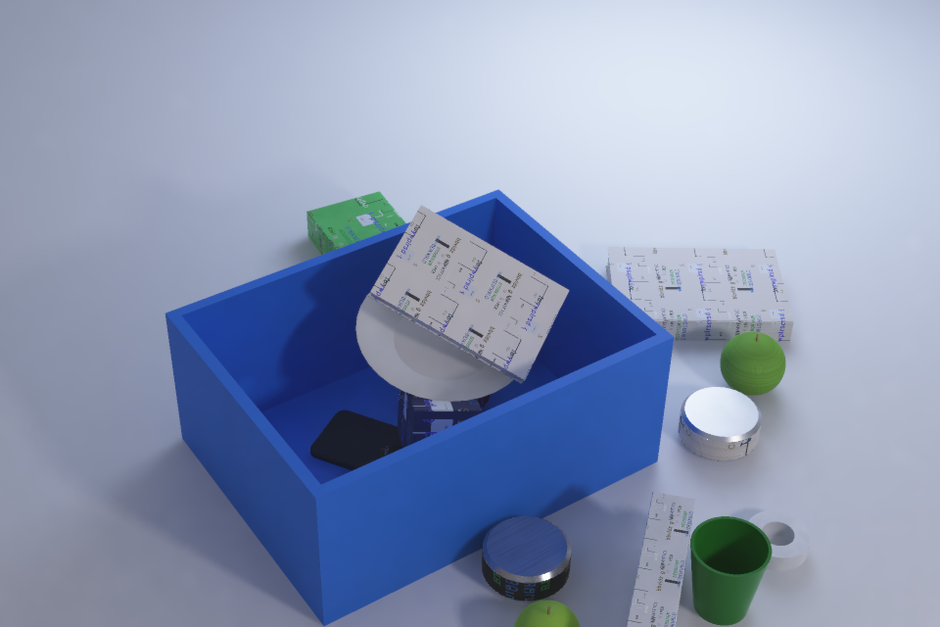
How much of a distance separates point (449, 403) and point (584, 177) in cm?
61.1

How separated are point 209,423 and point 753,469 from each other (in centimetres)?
56.1

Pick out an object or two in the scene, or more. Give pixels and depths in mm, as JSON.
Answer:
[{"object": "book", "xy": [469, 294], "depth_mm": 1542}]

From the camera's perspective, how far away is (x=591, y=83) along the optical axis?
2.207 m

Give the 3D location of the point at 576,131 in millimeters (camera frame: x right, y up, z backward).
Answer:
(145, 248, -2107)

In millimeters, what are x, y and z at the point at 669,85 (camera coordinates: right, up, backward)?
(285, 325, -2207)

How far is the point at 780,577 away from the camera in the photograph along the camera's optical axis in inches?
58.78

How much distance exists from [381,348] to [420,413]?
103 millimetres

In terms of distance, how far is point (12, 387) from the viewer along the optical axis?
1.684m

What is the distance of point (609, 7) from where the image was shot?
2386 millimetres

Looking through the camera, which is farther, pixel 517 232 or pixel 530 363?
pixel 517 232

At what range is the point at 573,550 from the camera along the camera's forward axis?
59.67 inches

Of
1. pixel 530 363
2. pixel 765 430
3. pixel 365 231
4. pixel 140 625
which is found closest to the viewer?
pixel 140 625

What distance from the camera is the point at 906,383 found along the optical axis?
1717 millimetres

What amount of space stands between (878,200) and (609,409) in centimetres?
66.6

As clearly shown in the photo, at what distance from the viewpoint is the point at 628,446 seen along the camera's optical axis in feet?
5.136

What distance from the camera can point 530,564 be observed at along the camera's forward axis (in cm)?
145.4

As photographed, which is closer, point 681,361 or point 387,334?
point 387,334
